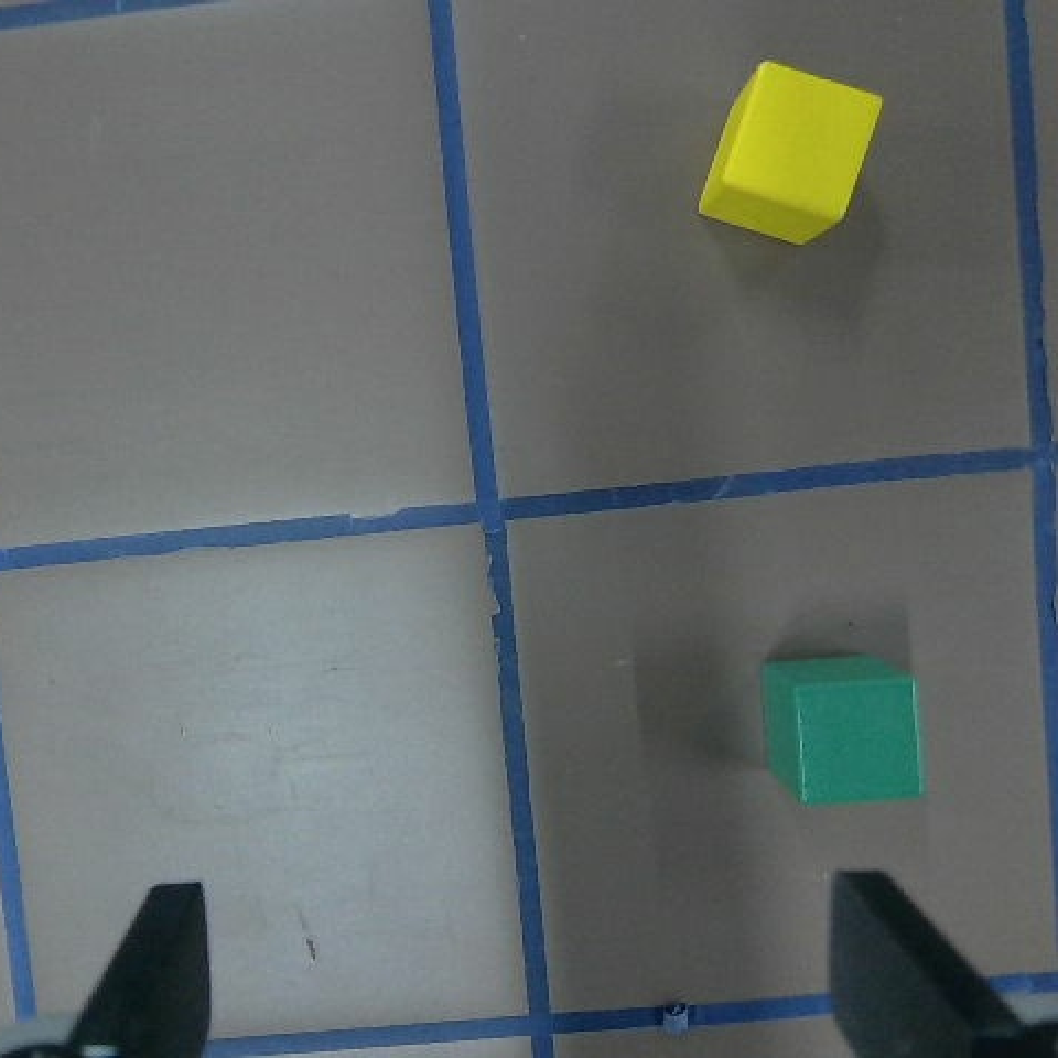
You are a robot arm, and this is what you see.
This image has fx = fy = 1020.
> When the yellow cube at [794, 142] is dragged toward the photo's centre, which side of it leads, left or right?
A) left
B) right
A)
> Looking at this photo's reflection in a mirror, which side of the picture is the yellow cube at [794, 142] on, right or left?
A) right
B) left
B)
